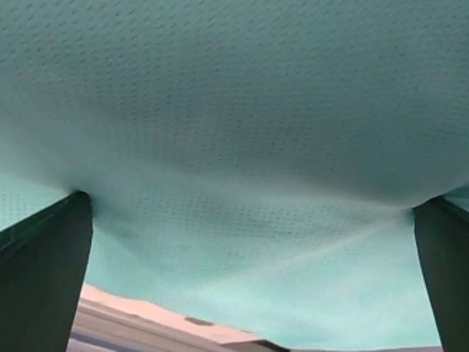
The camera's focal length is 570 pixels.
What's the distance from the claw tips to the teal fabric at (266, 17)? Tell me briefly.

Straight-line range from the fingertips to the teal fabric at (266, 17): 69 millimeters.

